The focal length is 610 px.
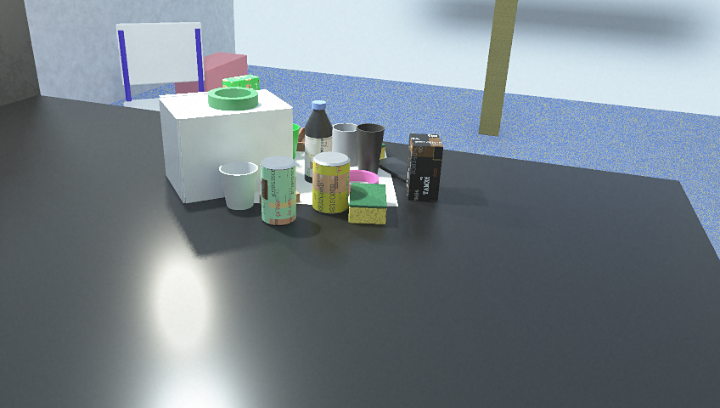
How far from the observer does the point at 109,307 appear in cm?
90.0

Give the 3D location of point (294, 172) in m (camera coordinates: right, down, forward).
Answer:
(-0.123, -0.060, 1.137)

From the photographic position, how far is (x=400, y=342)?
852 mm

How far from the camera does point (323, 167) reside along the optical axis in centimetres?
117.8

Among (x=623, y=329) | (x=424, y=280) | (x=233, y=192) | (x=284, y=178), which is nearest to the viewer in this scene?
(x=623, y=329)

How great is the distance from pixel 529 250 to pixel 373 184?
0.347 metres

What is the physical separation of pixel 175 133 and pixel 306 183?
0.309 metres

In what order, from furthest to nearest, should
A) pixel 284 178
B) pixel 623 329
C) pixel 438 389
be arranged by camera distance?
1. pixel 284 178
2. pixel 623 329
3. pixel 438 389

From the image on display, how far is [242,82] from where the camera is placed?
1.477 m

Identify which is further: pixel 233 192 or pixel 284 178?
pixel 233 192

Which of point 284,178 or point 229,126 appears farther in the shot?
point 229,126

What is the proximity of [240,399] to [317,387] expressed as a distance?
95mm

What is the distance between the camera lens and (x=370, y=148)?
4.533ft

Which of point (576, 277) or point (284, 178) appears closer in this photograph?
point (576, 277)

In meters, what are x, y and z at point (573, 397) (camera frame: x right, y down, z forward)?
(0.270, 0.244, 0.766)

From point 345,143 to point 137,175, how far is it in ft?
1.577

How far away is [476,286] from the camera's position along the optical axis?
39.30 inches

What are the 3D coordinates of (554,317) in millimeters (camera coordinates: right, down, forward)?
(296, 173, 925)

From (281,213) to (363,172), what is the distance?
291mm

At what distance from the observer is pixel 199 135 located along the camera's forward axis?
1198 mm

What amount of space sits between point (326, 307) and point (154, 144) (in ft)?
2.770

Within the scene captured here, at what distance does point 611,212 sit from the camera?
1.292 meters

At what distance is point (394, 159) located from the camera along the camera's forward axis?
1.506 m
